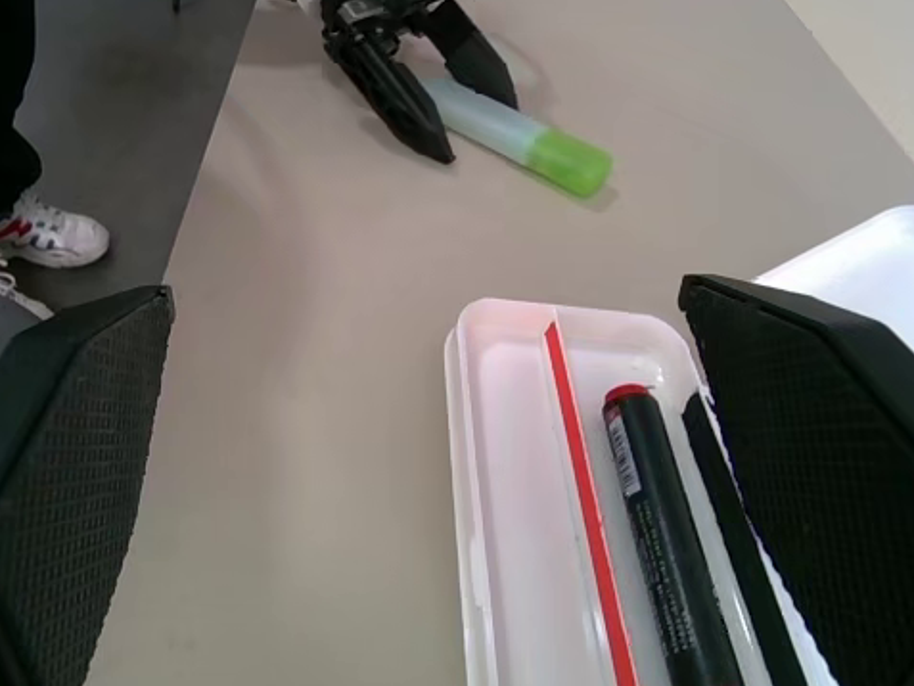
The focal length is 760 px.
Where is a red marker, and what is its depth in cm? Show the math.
Pixel: (665, 562)
Edge pixels: (640, 559), (701, 541)
Apparent span = √((701 − 640)² + (559 − 541)²) = 64 px
Physical span ≈ 1.8 cm
Distance from the camera = focal length × physical span ÷ apparent span = 760 × 1.8 ÷ 64 = 21.4 cm
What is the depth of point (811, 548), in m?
0.07
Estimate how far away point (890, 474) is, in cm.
6.4
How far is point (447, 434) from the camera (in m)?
0.26
